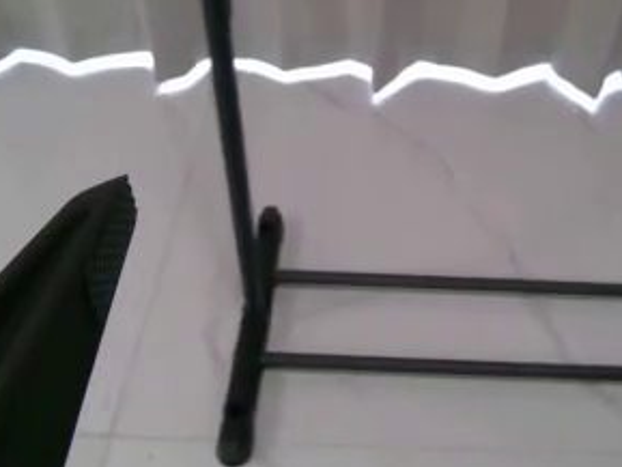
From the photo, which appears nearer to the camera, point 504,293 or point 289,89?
point 504,293

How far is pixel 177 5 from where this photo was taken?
1.309 m

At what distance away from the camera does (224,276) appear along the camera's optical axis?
1.020m

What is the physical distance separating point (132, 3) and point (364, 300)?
75.0 cm

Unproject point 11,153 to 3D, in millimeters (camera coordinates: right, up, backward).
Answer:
(-514, 139, -1230)

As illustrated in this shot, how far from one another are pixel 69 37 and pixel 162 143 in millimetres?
345

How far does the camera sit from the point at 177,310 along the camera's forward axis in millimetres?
977

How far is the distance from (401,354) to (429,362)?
0.039 m

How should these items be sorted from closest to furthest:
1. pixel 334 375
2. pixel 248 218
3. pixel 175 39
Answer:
pixel 248 218
pixel 334 375
pixel 175 39

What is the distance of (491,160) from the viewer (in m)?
1.209

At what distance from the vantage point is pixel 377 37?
1.279 metres

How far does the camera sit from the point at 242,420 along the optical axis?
2.683ft

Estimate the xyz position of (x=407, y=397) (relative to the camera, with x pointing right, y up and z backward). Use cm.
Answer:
(12.5, -20.5, -87.1)

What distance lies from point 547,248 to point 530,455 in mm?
354

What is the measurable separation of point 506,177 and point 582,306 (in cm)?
29.2

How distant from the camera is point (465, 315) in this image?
3.164 ft

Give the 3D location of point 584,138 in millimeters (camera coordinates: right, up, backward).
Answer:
(510, 175, -1254)

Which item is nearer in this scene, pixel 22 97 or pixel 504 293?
pixel 504 293

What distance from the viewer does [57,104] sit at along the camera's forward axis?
1.333 m

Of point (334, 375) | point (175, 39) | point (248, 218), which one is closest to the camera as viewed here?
point (248, 218)

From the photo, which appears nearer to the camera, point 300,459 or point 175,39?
point 300,459

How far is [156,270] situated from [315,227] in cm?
25.0

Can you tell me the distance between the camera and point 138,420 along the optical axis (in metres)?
0.859
